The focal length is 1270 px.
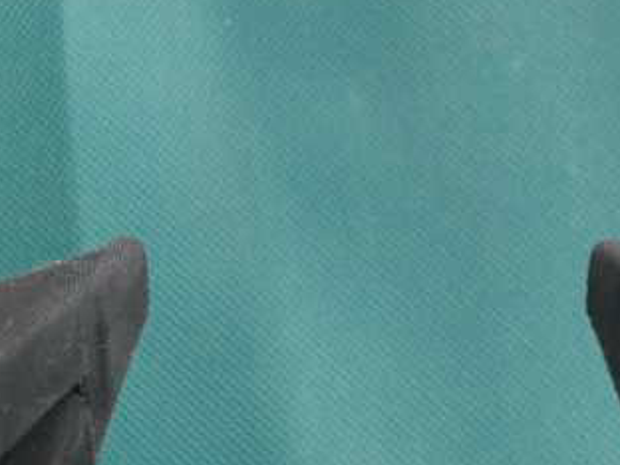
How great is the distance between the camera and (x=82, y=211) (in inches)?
9.65

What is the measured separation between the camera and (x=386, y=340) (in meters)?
0.236

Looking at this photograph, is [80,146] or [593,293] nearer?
[593,293]

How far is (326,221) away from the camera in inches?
9.45

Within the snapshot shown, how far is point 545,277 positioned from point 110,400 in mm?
104

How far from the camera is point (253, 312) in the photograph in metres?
0.239

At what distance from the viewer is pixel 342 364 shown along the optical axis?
0.775 feet

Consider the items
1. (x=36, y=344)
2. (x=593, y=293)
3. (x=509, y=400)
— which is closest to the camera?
(x=36, y=344)

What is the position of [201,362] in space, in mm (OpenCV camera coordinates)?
(-20, 25, 239)

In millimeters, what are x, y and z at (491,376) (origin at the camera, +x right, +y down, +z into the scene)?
(34, 27, 233)

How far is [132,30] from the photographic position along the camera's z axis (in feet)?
0.817

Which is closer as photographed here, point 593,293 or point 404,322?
point 593,293

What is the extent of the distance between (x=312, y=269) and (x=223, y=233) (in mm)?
19

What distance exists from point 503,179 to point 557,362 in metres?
0.035

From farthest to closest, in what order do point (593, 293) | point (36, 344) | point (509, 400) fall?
point (509, 400) > point (593, 293) > point (36, 344)

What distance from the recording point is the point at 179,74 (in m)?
0.247

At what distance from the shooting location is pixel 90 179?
0.246 meters

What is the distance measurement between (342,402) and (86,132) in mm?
72

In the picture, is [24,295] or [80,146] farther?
[80,146]

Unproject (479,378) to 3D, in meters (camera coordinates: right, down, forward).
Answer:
(0.031, 0.027, 0.233)

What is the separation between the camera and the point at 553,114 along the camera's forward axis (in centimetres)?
23.8

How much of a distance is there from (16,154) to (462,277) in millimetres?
90

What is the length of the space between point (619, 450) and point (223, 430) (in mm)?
73
